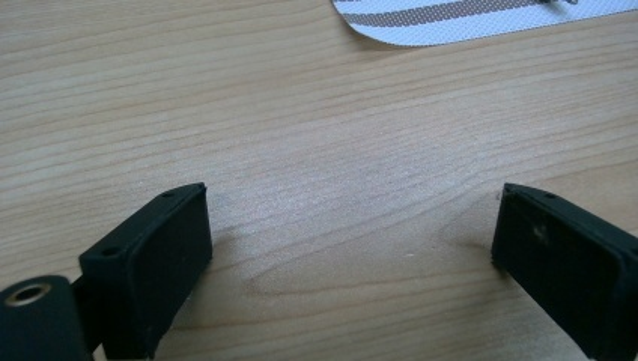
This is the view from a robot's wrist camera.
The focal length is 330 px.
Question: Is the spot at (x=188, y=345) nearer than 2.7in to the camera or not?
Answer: no

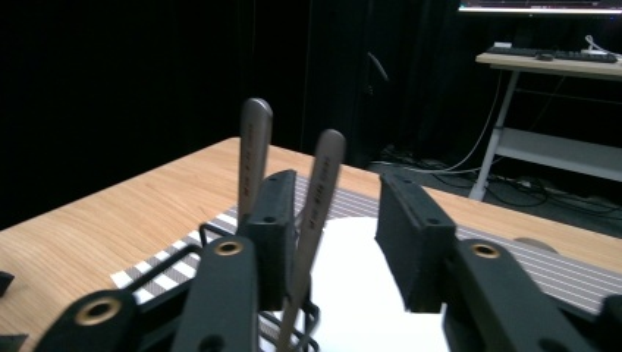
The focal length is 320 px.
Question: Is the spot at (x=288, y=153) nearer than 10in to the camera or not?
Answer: no

